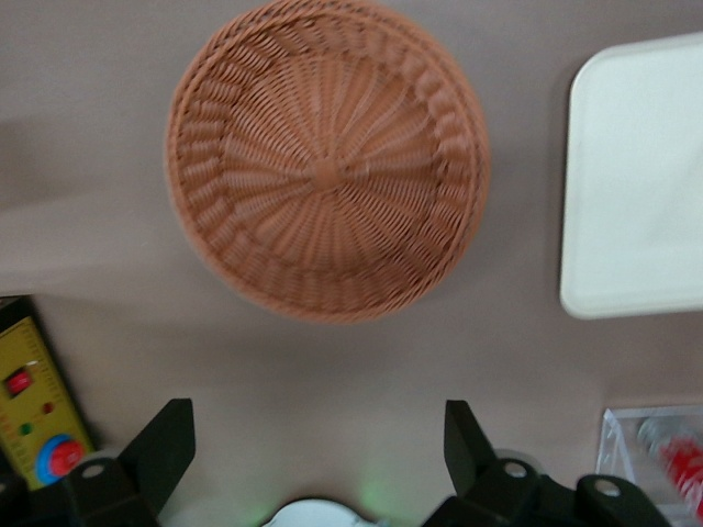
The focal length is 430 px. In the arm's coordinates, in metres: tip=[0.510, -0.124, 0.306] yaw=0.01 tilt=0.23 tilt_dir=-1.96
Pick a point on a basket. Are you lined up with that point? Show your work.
Basket: pixel (325, 166)
Spot straight below the gripper: (366, 213)
Gap right in the image ≈ -0.041 m
Gap up in the image ≈ 0.048 m
Image right, in the arm's axes = (cos(yaw), sin(yaw)) = (cos(0.01), sin(0.01)) = (1.000, 0.010)
Image up, in the arm's axes = (-sin(yaw), cos(yaw)) = (-0.010, 1.000)
Move = gap right · image right + gap up · image up = -0.041 · (1.000, 0.010) + 0.048 · (-0.010, 1.000) = (-0.041, 0.048) m
Target = tip + move = (0.510, -0.124) + (-0.041, 0.048) = (0.469, -0.076) m
Distance to move = √((-0.041)² + 0.048²) = 0.063 m
Lined up (within 0.02 m)? 0.063 ≥ 0.02, so no
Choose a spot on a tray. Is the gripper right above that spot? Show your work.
Tray: pixel (638, 199)
Spot straight below the gripper: (366, 213)
Gap right in the image ≈ 0.270 m
Gap up in the image ≈ 0.015 m
Image right, in the arm's axes = (cos(yaw), sin(yaw)) = (cos(0.01), sin(0.01)) = (1.000, 0.010)
Image up, in the arm's axes = (-sin(yaw), cos(yaw)) = (-0.010, 1.000)
Move = gap right · image right + gap up · image up = 0.270 · (1.000, 0.010) + 0.015 · (-0.010, 1.000) = (0.270, 0.018) m
Target = tip + move = (0.510, -0.124) + (0.270, 0.018) = (0.780, -0.106) m
Distance to move = √(0.270² + 0.018²) = 0.271 m
Lined up (within 0.02 m)? 0.271 ≥ 0.02, so no
